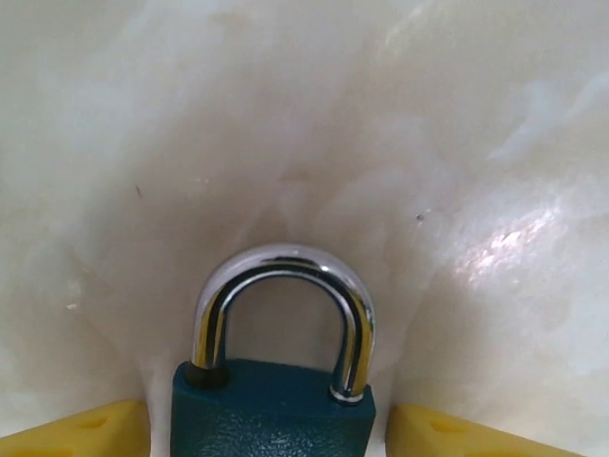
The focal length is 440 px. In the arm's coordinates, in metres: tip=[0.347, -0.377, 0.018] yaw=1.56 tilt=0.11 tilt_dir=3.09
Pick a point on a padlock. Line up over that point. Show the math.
Padlock: pixel (270, 451)
Going straight down, the gripper lands at: (268, 425)
Gap right in the picture ≈ 0.000 m
Gap up in the picture ≈ 0.004 m
Picture right, in the arm's axes = (cos(yaw), sin(yaw)) = (cos(1.56), sin(1.56)) = (0.011, 1.000)
Picture up, in the arm's axes = (-sin(yaw), cos(yaw)) = (-1.000, 0.011)
Move = gap right * picture right + gap up * picture up = 0.000 * (0.011, 1.000) + 0.004 * (-1.000, 0.011) = (-0.004, 0.000) m
New position = tip + move = (0.347, -0.377) + (-0.004, 0.000) = (0.343, -0.377) m
Distance to move = sqrt((-0.004)^2 + 0.000^2) = 0.004 m
Lined up already (within 0.02 m)? 0.004 < 0.02, so yes
